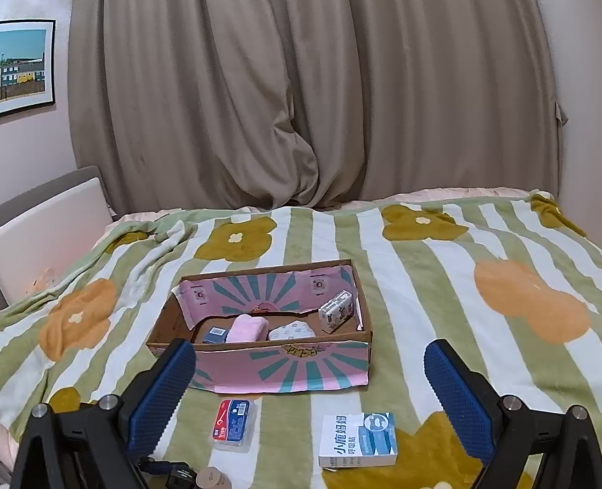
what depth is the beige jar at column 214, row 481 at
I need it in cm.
22.1 centimetres

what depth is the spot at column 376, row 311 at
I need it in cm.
47.6 centimetres

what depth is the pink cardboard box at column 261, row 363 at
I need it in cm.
34.2 centimetres

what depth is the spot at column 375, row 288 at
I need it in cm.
53.6 centimetres

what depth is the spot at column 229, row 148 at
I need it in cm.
102.0 centimetres

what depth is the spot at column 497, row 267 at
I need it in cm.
45.3 centimetres

